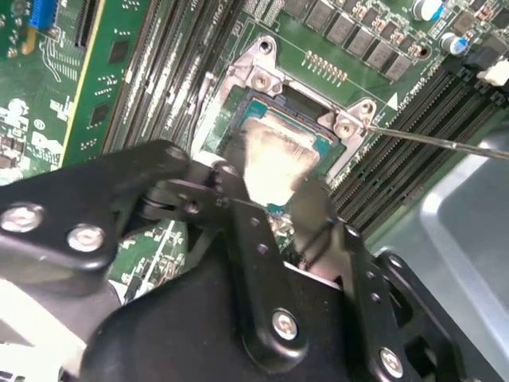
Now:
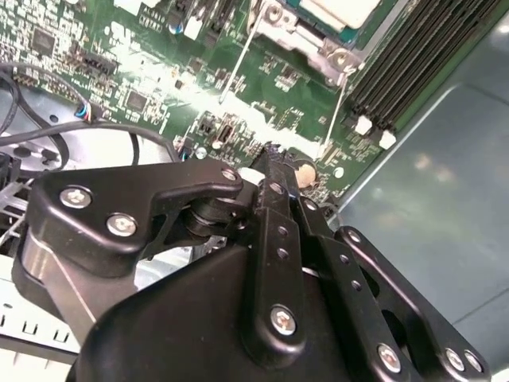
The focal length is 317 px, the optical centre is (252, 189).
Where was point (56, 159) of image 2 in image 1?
hidden
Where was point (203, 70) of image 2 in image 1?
hidden
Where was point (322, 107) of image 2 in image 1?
hidden
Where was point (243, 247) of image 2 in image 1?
on the gripper
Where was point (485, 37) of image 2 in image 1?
[414, 206]
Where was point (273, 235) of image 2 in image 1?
on the gripper
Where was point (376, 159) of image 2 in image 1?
hidden
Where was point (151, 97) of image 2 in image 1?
hidden
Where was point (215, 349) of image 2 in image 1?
on the gripper
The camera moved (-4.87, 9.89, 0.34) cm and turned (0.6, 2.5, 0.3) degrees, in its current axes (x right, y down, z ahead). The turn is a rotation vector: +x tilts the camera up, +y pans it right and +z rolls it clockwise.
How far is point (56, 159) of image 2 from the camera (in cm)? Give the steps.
Match in image 1: hidden, so can't triangulate
Depth ≈ 24.1 cm
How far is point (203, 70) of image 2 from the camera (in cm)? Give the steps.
Match in image 1: hidden, so can't triangulate
Depth ≈ 19.1 cm
